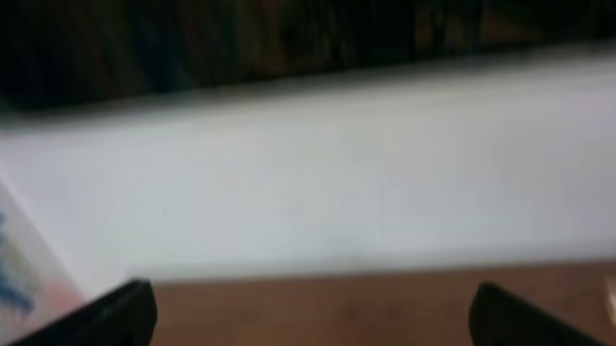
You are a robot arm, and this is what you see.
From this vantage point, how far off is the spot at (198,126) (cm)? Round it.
Measured from the camera, the spot at (198,126) is 64 centimeters away.
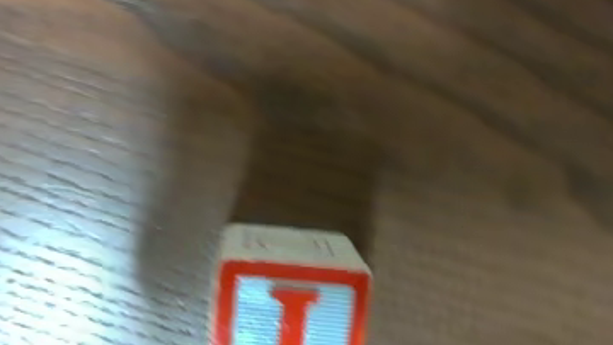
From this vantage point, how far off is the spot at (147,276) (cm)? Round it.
Measured from the camera, the spot at (147,276) is 13 centimeters away.
